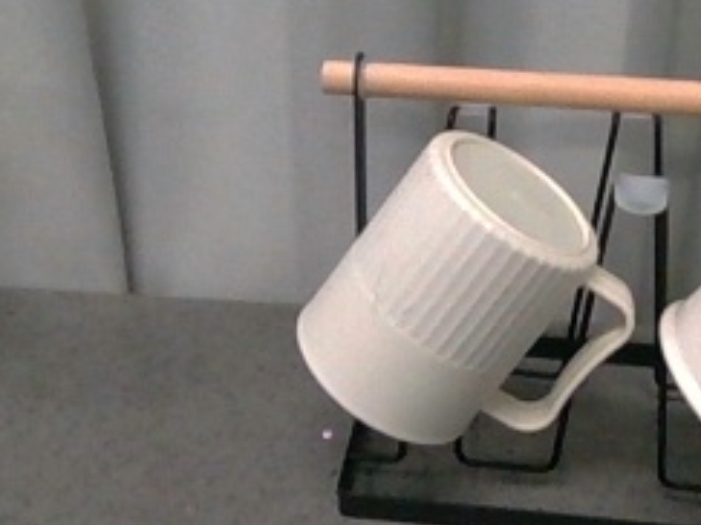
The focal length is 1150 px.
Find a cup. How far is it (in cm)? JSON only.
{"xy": [477, 246], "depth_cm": 39.7}
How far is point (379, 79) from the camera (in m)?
0.45
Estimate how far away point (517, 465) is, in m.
0.51
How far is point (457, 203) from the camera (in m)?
0.40
